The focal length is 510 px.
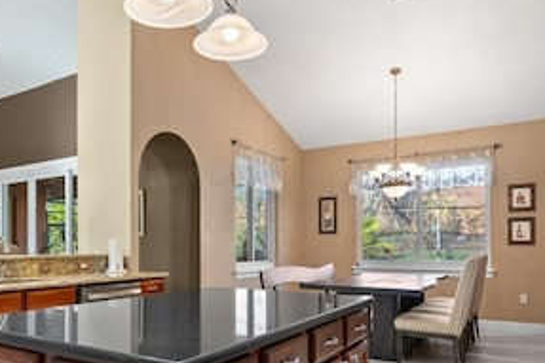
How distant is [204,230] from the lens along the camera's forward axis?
17.1 feet

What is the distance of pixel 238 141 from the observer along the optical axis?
5.92 metres

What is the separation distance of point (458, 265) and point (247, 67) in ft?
11.8

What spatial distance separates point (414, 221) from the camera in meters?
7.20

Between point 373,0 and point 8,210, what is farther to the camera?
point 8,210

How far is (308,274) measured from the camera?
225 inches

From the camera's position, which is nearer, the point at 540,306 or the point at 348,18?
the point at 348,18

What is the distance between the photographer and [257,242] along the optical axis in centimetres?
672

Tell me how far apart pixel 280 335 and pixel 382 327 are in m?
3.53

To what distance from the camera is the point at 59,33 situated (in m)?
5.16

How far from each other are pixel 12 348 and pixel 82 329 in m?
0.20

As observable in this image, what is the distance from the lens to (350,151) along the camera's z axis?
751 centimetres

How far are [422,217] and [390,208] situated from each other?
0.43 m

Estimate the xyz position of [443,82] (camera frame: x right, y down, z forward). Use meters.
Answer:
(1.76, -1.01, 5.99)

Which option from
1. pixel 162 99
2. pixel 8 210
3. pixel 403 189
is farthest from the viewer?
pixel 8 210

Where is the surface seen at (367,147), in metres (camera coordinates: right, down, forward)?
(1.23, -0.42, 7.40)

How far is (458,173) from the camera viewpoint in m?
7.01

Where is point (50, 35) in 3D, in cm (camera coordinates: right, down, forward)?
(-230, -148, 518)

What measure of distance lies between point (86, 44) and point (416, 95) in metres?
3.71

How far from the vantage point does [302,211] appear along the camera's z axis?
7.73m

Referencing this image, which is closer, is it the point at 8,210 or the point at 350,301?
the point at 350,301

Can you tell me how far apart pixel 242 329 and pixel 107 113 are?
3218 millimetres

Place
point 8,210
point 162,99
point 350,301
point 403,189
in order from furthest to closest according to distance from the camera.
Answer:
1. point 8,210
2. point 403,189
3. point 162,99
4. point 350,301
